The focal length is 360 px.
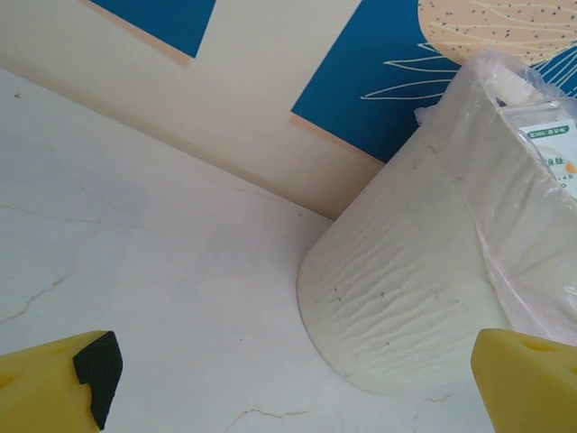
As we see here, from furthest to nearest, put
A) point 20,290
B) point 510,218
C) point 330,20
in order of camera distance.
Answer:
point 330,20
point 20,290
point 510,218

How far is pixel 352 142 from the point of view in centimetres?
46.1

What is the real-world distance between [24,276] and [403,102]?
0.422 metres

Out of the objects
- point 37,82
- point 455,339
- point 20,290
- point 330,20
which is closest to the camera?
point 455,339

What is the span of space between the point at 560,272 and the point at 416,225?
104 millimetres

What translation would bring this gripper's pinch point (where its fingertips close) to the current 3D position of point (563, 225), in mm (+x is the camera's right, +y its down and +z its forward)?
(151, -30, 102)

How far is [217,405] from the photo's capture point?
324 millimetres

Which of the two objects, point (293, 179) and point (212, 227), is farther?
point (293, 179)

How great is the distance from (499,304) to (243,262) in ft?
0.902

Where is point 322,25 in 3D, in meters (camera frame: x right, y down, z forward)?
(0.034, -0.193, 0.358)

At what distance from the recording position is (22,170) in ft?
1.179

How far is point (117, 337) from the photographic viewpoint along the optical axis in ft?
1.036

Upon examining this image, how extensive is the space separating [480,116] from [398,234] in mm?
111

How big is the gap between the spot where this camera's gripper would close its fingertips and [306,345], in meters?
0.333

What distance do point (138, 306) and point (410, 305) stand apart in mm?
251

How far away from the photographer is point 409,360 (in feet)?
1.030

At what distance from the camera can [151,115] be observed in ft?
1.489

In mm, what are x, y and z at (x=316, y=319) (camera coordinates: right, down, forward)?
(31, 118, 401)

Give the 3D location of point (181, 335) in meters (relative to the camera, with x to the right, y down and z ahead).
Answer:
(-0.105, 0.116, 0.345)

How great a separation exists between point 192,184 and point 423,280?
1.009ft

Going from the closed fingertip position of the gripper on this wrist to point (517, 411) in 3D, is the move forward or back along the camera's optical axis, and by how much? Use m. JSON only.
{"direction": "back", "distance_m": 0.018}

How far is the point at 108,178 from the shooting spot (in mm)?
404

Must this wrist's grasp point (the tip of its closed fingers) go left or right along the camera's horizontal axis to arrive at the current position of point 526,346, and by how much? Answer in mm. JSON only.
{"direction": "right", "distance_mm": 50}

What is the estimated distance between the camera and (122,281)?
346mm

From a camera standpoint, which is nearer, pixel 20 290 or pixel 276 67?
pixel 20 290

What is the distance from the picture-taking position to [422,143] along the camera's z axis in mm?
301

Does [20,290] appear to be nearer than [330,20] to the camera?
Yes
